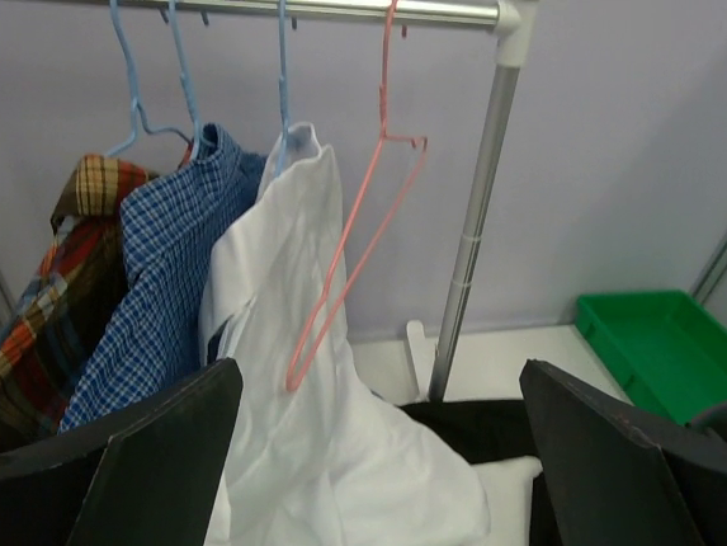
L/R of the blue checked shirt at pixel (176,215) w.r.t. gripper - Left.
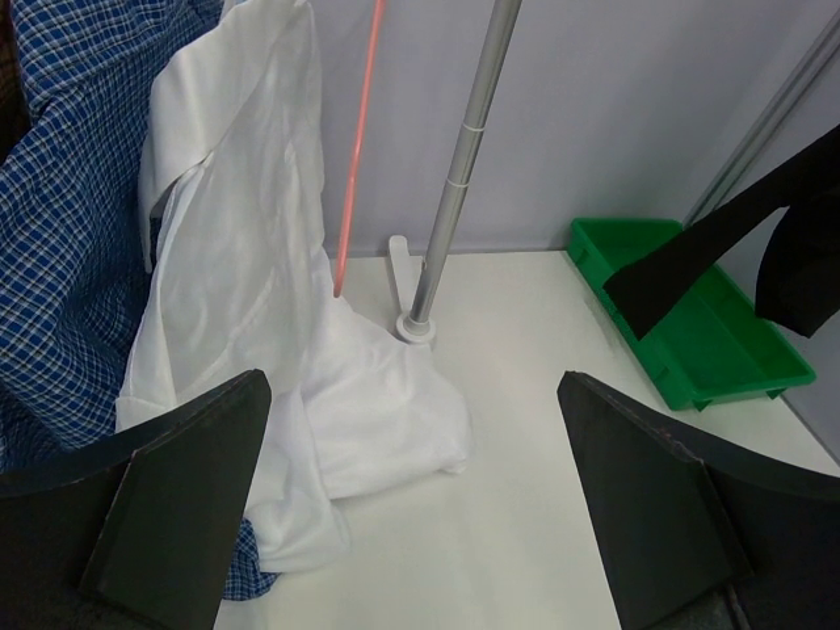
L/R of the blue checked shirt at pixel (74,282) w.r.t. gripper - Left.
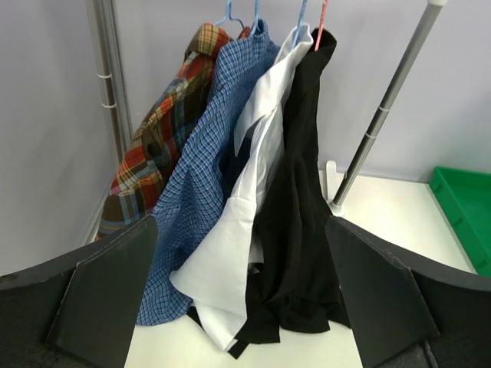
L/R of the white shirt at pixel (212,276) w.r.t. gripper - Left.
